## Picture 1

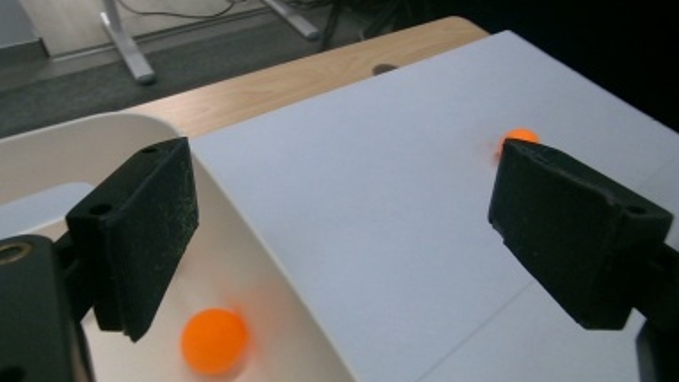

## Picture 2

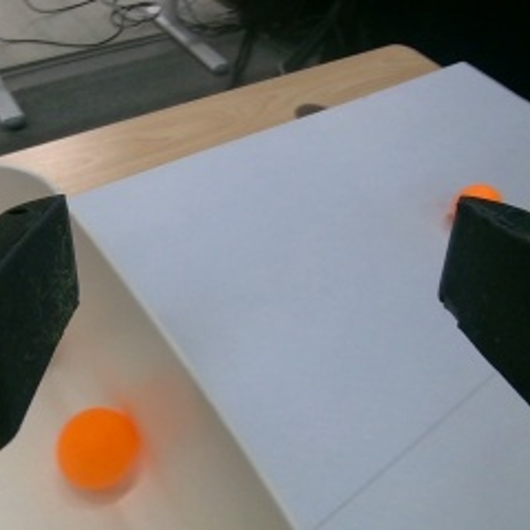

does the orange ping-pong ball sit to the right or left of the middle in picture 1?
left
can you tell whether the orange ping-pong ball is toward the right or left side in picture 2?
left
